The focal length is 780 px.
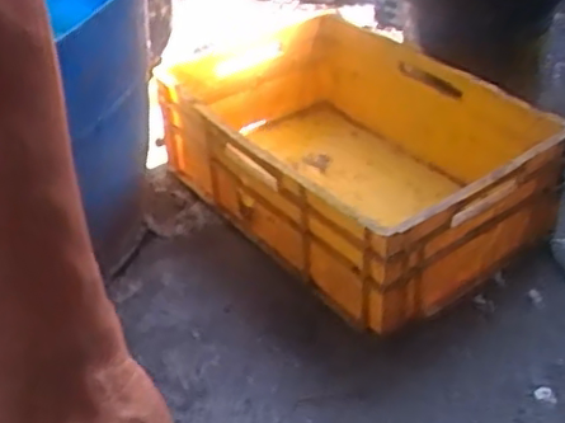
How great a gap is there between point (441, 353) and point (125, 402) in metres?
0.76

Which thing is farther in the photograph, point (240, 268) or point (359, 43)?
point (359, 43)

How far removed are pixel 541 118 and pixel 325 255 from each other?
14.62 inches

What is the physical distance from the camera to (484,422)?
3.113 feet

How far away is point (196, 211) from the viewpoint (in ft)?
4.46

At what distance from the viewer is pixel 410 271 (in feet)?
3.42

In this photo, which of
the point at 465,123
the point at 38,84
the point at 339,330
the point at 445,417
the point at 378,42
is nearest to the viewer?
the point at 38,84

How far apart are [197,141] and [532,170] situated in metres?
0.55

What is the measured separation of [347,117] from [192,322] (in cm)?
51.6

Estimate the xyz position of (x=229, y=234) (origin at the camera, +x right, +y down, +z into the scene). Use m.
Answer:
(-0.090, 0.038, 1.321)

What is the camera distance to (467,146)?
1.24 metres

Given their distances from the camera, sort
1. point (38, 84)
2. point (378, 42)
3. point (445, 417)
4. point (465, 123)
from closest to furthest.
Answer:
point (38, 84)
point (445, 417)
point (465, 123)
point (378, 42)

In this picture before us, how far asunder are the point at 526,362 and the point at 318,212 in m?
0.33

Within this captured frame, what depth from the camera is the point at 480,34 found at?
1.31 meters

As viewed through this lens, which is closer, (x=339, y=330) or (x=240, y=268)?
(x=339, y=330)

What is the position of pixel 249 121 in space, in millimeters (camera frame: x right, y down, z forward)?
(-63, -173, 1497)

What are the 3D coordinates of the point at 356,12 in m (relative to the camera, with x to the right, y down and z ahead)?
(0.174, -0.470, 1.835)

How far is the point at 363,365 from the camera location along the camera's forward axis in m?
1.05

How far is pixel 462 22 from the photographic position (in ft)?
4.29

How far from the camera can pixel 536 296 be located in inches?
43.41

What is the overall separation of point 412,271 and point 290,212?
19.5 cm

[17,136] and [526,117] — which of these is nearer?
[17,136]

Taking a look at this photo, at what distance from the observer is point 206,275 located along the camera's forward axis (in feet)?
4.07
